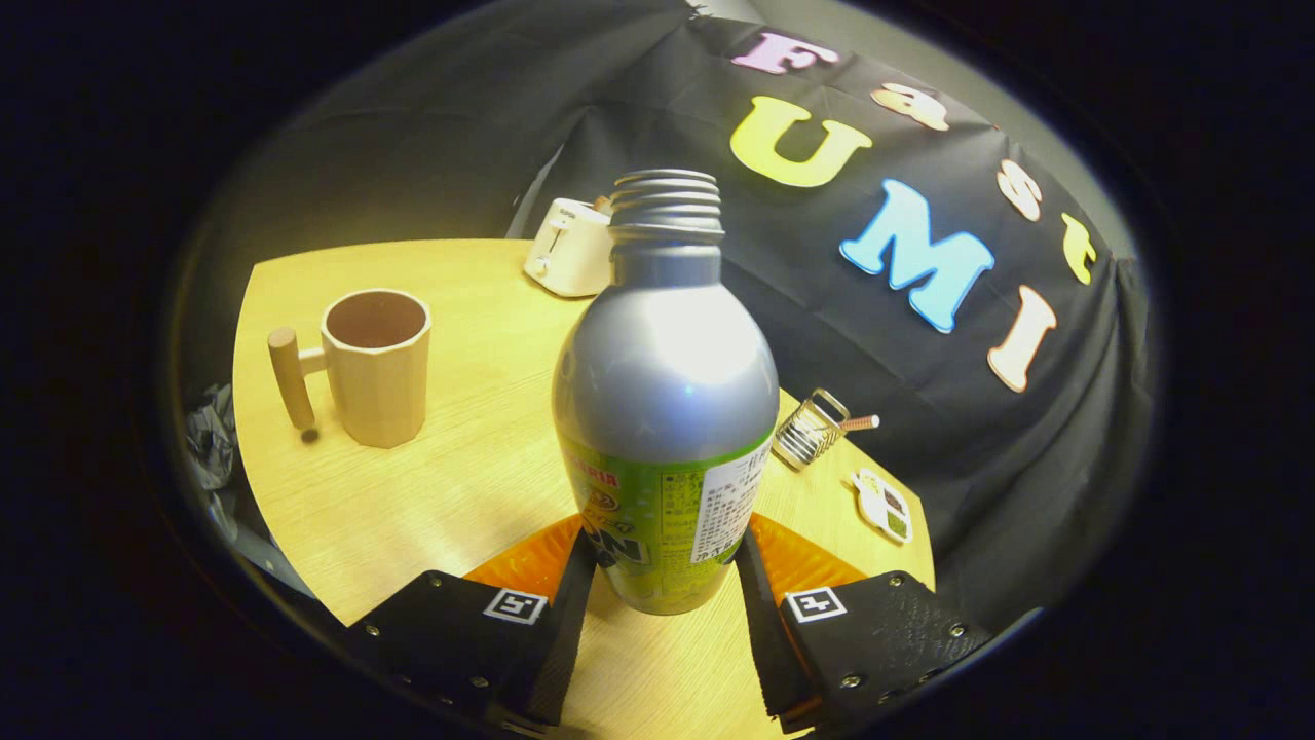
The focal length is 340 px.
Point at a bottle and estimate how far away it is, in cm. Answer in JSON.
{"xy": [664, 378], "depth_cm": 6.8}
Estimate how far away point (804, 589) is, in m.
0.08
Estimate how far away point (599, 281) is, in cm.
59.2
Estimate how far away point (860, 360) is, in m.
0.66
